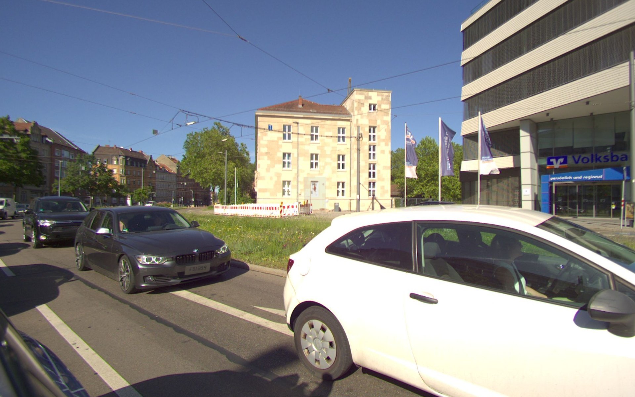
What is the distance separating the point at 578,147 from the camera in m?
27.7

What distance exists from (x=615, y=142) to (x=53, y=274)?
35438mm

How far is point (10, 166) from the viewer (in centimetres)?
4383

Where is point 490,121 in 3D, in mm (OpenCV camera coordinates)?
(16797, -6948, 31156)

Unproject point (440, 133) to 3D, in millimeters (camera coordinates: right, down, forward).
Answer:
(8917, -4322, 23060)

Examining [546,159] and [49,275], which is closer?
[49,275]

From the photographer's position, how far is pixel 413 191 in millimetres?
67060

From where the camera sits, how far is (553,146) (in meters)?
28.6

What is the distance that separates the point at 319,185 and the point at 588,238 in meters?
41.5

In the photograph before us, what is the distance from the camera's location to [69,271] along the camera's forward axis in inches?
285

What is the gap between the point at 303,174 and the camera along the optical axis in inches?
1674

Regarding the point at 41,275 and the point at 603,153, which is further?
the point at 603,153

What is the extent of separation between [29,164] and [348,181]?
45.6 metres

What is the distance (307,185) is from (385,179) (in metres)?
10.1

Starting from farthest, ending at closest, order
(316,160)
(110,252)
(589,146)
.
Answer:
(316,160) > (589,146) > (110,252)

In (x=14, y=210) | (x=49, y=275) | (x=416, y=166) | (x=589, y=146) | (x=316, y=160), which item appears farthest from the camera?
(x=316, y=160)

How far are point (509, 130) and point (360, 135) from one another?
14.0 m

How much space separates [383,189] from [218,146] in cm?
3748

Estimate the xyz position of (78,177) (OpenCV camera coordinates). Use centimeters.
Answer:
(-4640, -392, 6550)

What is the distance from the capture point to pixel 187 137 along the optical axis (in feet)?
219

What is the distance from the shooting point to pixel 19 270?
7.39 metres

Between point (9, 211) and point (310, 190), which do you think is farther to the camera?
point (310, 190)

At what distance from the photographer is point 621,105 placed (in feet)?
79.5
